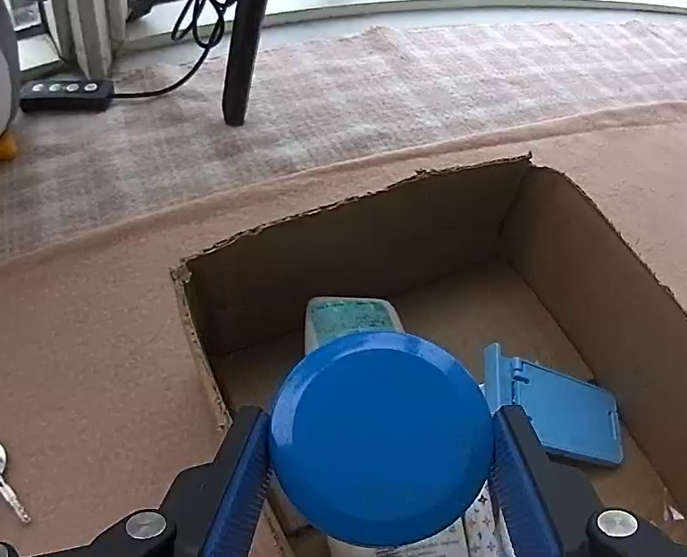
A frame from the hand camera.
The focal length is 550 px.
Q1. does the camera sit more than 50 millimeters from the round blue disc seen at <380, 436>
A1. yep

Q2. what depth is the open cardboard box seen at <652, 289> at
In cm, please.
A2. About 19.4 centimeters.

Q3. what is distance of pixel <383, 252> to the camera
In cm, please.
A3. 22.4 centimeters from the camera.

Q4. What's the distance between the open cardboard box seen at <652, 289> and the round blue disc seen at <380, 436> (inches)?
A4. Somewhere around 5.8 inches.

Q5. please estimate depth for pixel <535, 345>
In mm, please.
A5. Looks like 237 millimeters.

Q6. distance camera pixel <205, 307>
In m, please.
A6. 0.194 meters, roughly.

